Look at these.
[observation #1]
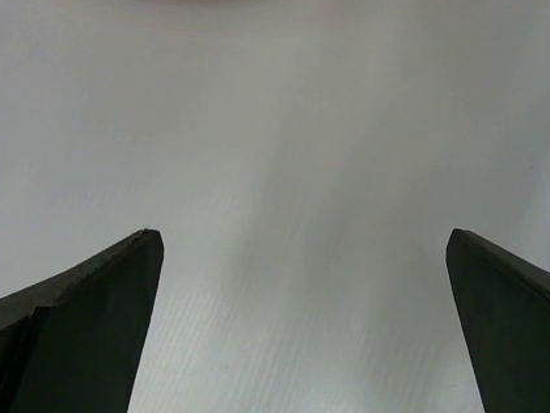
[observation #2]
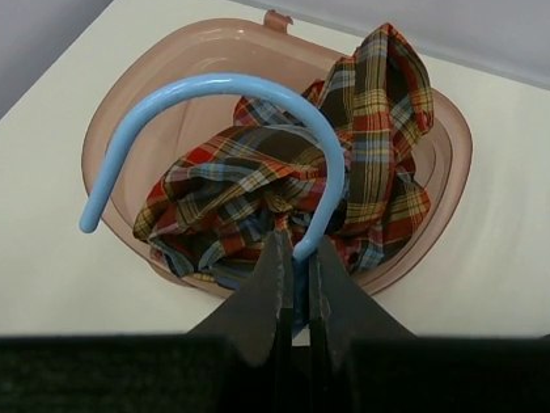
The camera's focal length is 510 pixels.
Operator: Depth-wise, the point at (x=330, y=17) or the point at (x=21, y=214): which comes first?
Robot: The point at (x=21, y=214)
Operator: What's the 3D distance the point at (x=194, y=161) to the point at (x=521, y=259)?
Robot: 15.7 inches
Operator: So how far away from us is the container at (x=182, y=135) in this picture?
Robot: 27.1 inches
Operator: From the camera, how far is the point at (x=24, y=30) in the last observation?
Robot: 31.1 inches
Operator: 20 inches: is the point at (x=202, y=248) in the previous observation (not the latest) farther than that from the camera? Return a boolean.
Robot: False
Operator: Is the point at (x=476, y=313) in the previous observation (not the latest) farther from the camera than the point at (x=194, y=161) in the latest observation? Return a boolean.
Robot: False
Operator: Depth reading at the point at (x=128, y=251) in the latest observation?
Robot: 25.2 inches
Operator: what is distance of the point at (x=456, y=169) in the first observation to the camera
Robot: 10.6 inches
